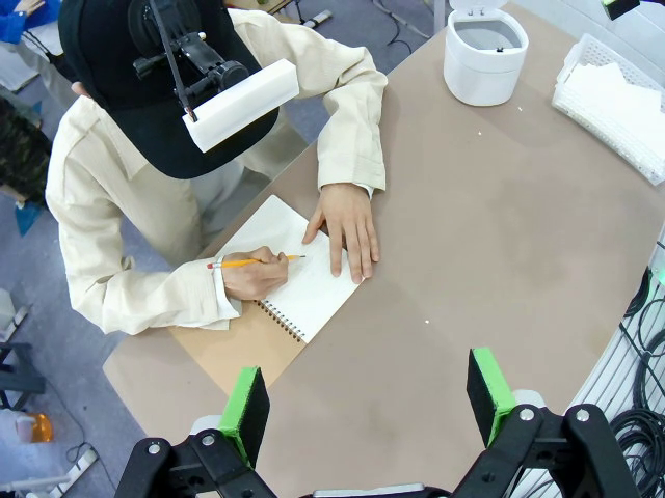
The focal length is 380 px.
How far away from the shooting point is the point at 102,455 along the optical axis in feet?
4.299

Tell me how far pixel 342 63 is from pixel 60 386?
188.0 cm

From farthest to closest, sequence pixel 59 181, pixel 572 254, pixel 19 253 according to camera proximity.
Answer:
pixel 19 253, pixel 572 254, pixel 59 181

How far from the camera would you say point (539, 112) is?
0.593m

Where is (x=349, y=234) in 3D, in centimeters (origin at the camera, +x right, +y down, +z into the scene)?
(2.6, -2.7, 53.5)

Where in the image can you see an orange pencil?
(254,260)

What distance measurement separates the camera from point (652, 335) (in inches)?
21.99

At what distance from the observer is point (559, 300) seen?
1.618ft

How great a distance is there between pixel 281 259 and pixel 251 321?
0.355 feet

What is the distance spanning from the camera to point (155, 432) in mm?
516

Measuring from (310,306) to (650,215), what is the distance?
630mm

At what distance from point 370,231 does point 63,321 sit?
1758mm

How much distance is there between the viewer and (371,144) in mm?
564

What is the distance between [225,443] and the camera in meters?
0.099

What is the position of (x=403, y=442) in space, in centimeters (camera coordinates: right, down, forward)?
(10.0, 26.1, 46.8)

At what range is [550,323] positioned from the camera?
0.486 meters

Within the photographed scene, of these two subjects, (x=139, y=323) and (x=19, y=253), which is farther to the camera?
(x=19, y=253)

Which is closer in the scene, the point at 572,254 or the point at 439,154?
the point at 572,254
